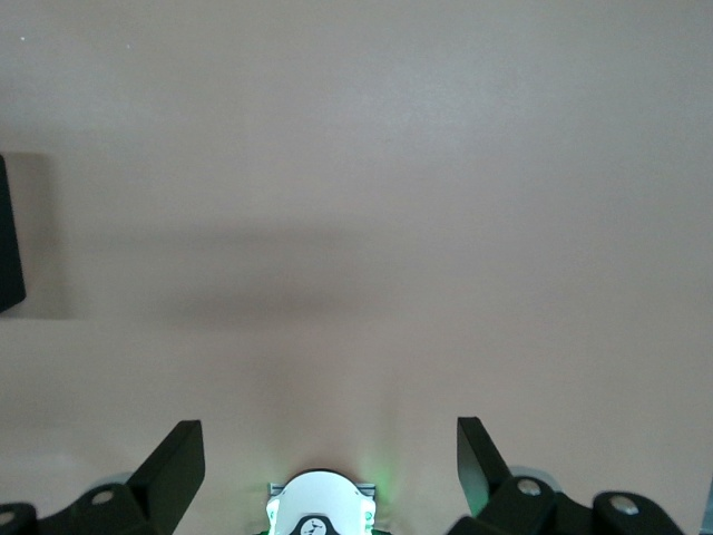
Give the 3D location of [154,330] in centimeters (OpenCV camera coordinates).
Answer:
(-32.0, 9.6, 67.0)

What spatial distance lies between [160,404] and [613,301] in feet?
2.407

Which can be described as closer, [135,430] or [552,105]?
[552,105]

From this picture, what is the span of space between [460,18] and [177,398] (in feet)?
2.301

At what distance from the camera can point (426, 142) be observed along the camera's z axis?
0.595 m

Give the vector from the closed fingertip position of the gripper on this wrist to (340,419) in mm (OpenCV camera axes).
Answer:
(-20, 187, 543)

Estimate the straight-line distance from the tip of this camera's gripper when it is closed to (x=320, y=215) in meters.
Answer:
0.481

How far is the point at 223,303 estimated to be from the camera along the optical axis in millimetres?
658

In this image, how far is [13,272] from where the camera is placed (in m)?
0.625

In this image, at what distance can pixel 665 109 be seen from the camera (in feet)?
1.906

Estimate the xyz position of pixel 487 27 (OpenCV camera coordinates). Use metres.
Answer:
(0.167, -0.316, 0.558)

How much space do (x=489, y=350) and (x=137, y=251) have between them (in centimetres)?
55.6

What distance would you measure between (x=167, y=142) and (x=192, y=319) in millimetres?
263

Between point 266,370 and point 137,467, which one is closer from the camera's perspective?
point 266,370

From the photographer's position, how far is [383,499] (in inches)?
29.39

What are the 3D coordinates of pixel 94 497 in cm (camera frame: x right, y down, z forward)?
(-6.3, 5.4, 10.1)

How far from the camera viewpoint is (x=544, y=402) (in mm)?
695

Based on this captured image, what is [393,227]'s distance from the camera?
2.055 ft

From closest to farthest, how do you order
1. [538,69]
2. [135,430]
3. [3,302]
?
[538,69] < [3,302] < [135,430]

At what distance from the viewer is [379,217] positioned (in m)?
0.623

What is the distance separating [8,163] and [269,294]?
1.347 feet

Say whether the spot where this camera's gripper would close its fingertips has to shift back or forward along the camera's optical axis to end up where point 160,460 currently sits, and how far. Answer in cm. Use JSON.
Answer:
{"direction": "back", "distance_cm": 4.3}

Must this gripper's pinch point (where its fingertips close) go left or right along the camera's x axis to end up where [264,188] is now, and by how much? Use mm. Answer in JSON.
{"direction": "left", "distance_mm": 124}

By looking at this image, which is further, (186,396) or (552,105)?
(186,396)

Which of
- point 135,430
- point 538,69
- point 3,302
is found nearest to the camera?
point 538,69

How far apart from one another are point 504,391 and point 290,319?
0.361 meters

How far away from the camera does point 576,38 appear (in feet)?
1.836
